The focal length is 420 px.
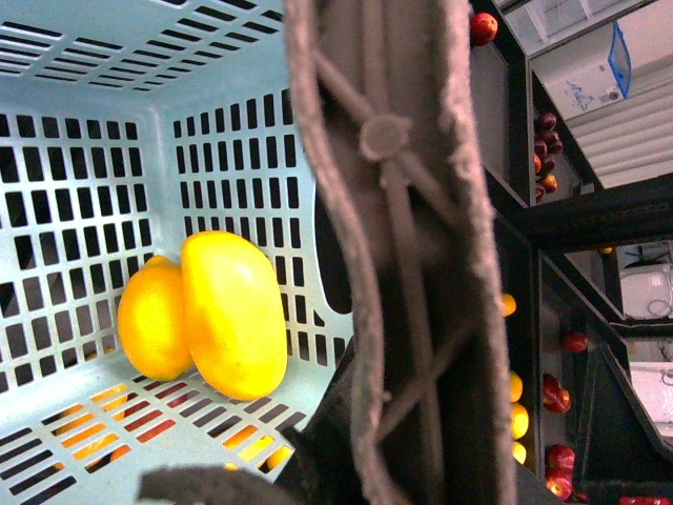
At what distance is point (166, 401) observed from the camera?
27.4cm

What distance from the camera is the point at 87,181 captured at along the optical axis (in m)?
0.286

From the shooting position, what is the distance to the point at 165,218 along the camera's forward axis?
32.2cm

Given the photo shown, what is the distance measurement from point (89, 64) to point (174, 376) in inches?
7.92

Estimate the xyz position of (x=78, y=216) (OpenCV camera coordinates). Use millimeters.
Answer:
(-169, -28, 273)

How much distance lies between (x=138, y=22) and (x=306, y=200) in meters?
0.121

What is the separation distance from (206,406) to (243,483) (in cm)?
22.8

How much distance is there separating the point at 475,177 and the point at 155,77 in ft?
0.867

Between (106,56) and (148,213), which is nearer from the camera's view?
(106,56)

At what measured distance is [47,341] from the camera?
0.278 meters

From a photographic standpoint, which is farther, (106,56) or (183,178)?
(183,178)

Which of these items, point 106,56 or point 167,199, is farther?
point 167,199

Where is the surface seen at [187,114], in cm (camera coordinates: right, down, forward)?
(-10.6, -10.3, 29.9)

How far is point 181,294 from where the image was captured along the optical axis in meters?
0.277

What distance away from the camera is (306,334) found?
284mm

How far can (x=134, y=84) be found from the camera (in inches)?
11.01

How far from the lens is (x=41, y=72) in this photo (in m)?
0.226

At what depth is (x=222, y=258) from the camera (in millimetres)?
264

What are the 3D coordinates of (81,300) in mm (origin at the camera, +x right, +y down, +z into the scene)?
(-174, 29, 285)

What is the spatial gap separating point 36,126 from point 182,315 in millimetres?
143

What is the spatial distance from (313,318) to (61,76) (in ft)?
0.664
